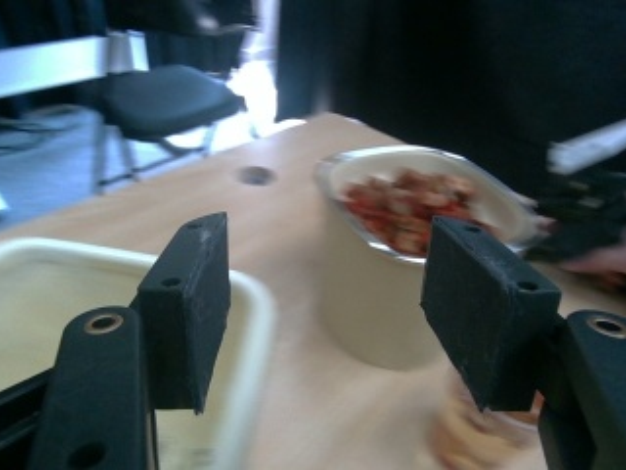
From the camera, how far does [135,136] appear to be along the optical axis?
3.445 ft

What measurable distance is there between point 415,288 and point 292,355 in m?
0.124

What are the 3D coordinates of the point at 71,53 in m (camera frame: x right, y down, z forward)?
(-0.969, -0.726, 1.640)

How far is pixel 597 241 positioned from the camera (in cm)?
39.8

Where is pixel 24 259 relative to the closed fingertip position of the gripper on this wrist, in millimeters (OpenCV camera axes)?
(-158, 6, 104)

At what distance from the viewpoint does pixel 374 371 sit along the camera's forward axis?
0.351 meters

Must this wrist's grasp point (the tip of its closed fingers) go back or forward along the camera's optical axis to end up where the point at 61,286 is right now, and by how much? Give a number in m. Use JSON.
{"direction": "forward", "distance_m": 0.115}

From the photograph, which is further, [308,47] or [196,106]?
[308,47]

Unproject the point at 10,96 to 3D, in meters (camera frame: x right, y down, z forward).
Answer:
(-1.321, -0.603, 1.770)

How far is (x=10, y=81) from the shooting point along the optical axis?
151.7cm

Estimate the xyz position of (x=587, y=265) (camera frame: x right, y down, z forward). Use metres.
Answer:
(0.259, 0.029, 0.413)

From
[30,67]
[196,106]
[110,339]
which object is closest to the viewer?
[110,339]

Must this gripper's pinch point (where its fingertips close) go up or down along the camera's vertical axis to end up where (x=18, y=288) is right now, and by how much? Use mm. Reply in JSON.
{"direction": "down", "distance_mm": 22}

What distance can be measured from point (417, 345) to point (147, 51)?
192.0 centimetres

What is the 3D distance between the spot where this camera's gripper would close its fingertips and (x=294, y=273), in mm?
319

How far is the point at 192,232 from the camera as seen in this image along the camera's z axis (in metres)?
0.093

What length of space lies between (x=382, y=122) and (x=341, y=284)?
55.72 inches

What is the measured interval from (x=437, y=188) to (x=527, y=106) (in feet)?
2.873

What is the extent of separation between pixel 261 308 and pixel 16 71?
182.4 cm

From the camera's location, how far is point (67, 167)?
5.319ft

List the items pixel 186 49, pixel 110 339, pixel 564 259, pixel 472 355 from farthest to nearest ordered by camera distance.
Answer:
pixel 186 49 → pixel 564 259 → pixel 472 355 → pixel 110 339

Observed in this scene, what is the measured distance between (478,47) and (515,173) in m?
0.347

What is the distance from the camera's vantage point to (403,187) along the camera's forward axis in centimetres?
32.1

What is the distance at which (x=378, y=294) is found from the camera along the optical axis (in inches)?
12.02

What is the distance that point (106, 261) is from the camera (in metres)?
0.220

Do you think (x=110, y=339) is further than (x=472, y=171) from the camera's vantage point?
No
